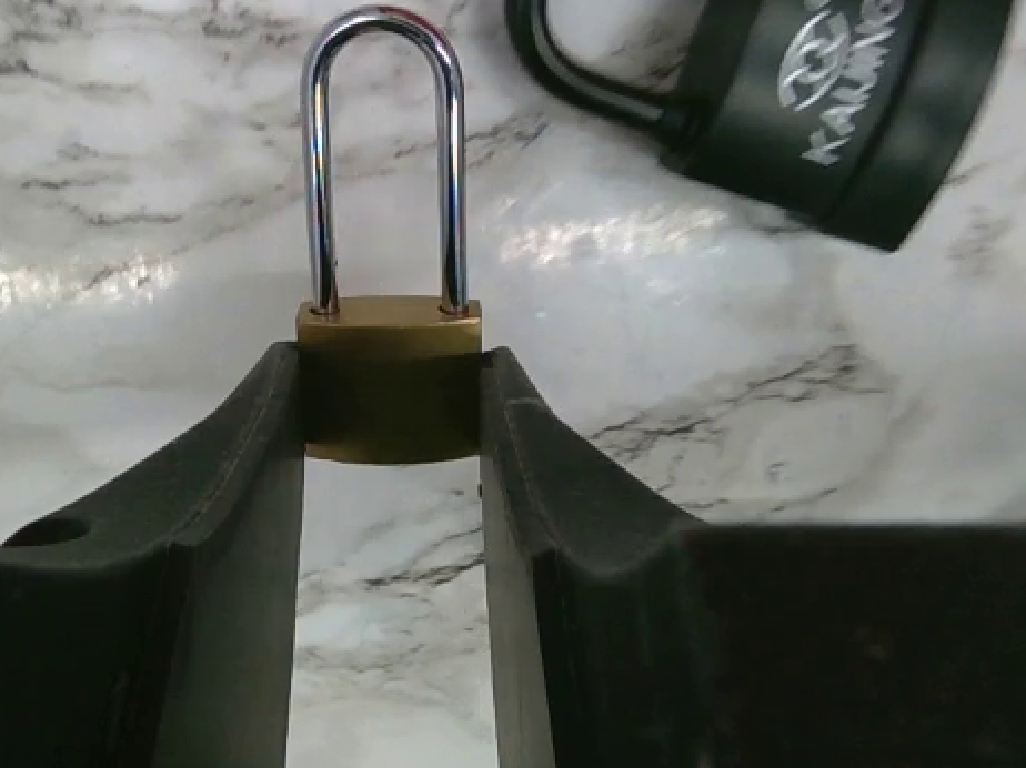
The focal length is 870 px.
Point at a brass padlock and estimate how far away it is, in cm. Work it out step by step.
Location: (391, 362)
Endpoints: (309, 235), (465, 235)
Span in the image = 465 - 309 = 156 px
Physical span: about 2.5 cm
Distance from the camera = focal length * physical span / span in the image = 870 * 2.5 / 156 = 13.9 cm
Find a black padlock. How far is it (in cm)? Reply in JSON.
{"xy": [845, 45], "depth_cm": 15.2}
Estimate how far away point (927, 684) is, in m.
0.03
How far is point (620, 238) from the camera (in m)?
0.18
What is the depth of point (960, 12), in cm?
15.3
